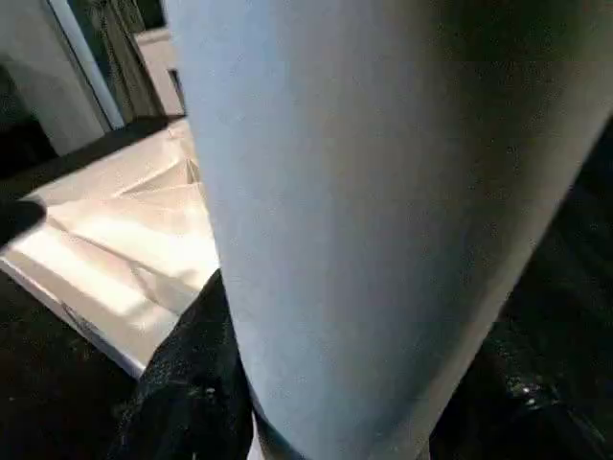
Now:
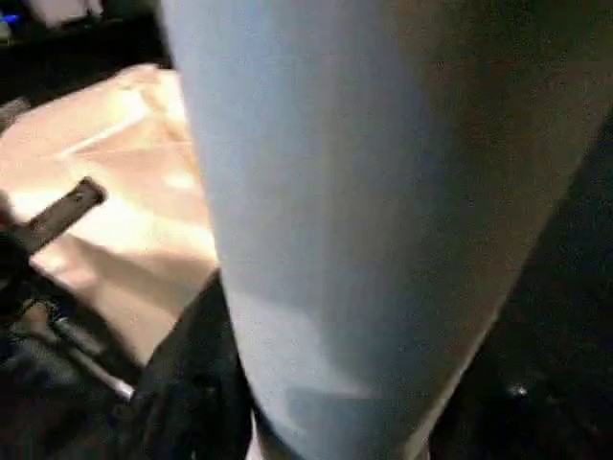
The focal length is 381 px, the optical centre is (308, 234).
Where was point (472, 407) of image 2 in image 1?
on the gripper
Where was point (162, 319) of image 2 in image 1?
hidden
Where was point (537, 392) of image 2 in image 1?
on the gripper
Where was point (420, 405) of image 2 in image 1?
on the gripper
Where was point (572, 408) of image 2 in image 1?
on the gripper
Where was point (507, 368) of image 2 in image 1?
on the gripper
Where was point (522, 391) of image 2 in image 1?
on the gripper
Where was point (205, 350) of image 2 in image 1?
on the gripper
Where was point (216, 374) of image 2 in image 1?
on the gripper
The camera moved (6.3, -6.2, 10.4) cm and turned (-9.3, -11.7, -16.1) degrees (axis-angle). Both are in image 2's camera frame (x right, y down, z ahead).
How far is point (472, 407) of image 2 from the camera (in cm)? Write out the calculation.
Match in image 1: it moves with the camera, so can't triangulate
Estimated depth ≈ 7.4 cm
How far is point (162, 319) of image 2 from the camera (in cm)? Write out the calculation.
Match in image 1: hidden, so can't triangulate
Estimated depth ≈ 25.0 cm
